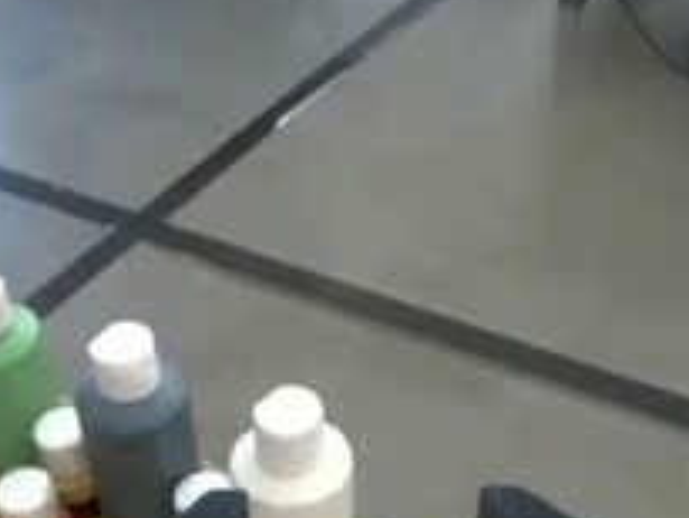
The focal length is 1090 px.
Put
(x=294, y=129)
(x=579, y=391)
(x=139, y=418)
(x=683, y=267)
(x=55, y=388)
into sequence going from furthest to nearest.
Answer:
1. (x=294, y=129)
2. (x=683, y=267)
3. (x=579, y=391)
4. (x=55, y=388)
5. (x=139, y=418)

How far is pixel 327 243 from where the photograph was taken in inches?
88.29

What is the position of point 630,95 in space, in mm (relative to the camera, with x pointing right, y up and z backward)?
(676, 383, -2697)

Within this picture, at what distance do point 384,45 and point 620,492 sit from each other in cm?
159.0

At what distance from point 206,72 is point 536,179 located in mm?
938

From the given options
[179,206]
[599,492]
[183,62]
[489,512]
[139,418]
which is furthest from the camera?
[183,62]

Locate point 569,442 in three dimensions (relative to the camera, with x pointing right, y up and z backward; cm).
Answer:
(36.3, -29.9, -178.3)

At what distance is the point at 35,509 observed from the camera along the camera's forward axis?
467mm

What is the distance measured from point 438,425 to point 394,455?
9.9 cm

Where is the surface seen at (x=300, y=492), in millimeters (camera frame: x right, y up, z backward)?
(-17, -91, -421)

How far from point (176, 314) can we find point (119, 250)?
0.25 metres

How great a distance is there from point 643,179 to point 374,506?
1082 mm

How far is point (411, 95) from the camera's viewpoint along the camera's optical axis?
2.73 m

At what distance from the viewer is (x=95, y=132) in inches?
103.04

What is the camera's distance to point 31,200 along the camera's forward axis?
2391 millimetres

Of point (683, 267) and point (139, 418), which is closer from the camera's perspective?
point (139, 418)

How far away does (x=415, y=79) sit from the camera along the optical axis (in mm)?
2795

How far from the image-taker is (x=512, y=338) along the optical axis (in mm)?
1998

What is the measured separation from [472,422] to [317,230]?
0.62 metres

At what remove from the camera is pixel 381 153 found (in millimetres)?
2519

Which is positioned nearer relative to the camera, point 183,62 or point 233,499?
point 233,499

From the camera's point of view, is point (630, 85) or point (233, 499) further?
point (630, 85)

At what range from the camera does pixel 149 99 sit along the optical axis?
9.019 feet
